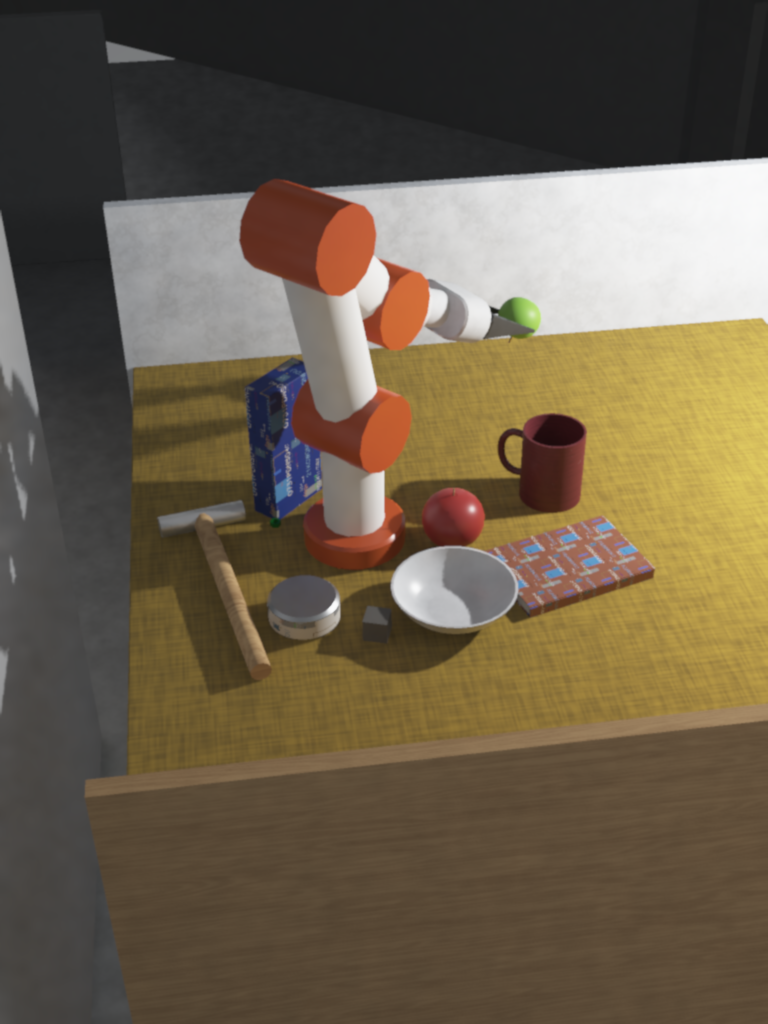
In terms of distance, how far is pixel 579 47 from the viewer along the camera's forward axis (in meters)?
4.569

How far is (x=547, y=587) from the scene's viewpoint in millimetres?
1611

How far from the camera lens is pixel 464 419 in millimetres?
1941

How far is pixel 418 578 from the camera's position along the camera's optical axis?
1624mm

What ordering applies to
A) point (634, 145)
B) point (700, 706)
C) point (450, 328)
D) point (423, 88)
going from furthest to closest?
1. point (423, 88)
2. point (634, 145)
3. point (450, 328)
4. point (700, 706)

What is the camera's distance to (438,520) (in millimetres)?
1655

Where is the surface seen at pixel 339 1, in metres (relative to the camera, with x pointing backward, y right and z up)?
(-5.071, -0.169, 1.939)

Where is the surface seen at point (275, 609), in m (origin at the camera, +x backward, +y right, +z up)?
(-1.554, -0.126, -0.113)

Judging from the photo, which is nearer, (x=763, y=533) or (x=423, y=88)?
(x=763, y=533)

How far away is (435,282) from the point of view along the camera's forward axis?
1725 millimetres

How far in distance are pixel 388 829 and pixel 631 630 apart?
48.2cm

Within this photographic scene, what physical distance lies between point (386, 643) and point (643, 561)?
0.343 m

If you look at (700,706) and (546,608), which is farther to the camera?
(546,608)

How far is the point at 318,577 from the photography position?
1599 millimetres

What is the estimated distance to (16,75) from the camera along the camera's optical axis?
380.8cm

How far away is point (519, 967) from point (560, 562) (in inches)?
19.61

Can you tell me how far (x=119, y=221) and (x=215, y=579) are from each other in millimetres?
610
